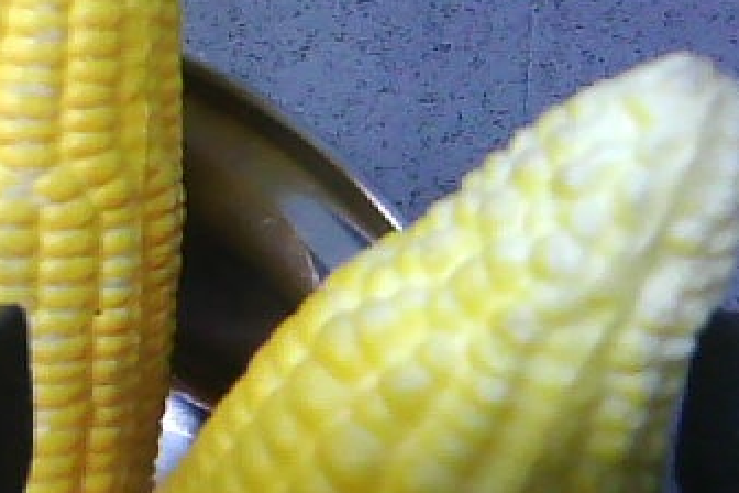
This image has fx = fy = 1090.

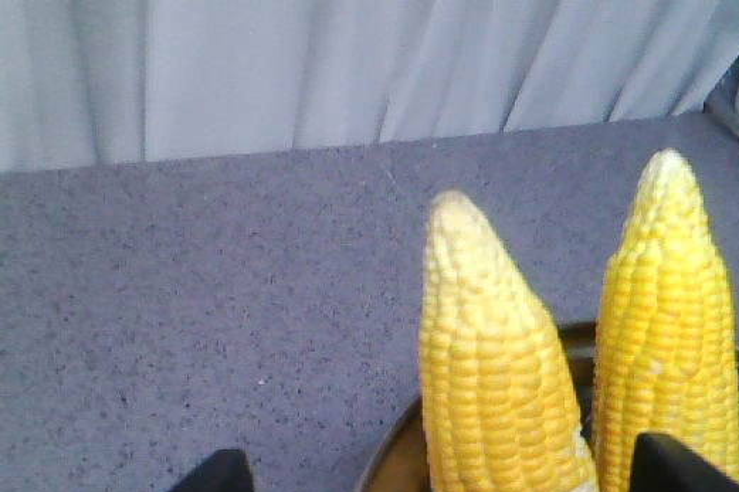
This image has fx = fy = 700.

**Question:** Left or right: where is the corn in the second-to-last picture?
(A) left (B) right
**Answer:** A

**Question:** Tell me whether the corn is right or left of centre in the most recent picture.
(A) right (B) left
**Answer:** A

